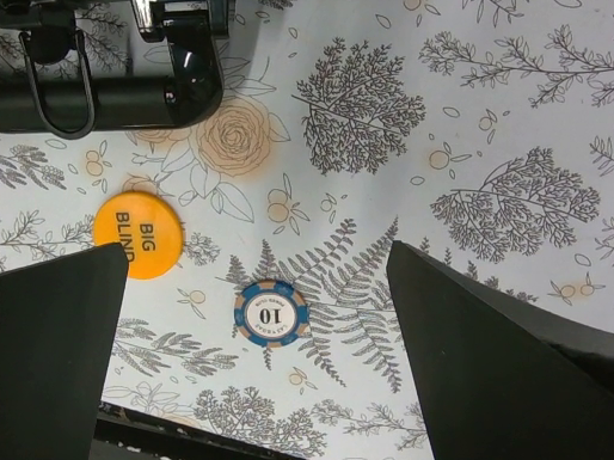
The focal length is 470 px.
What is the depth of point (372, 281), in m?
0.242
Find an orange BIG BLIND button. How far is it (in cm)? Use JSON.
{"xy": [137, 220], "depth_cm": 24.3}
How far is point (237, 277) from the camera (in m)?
0.251
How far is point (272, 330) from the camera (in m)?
0.254
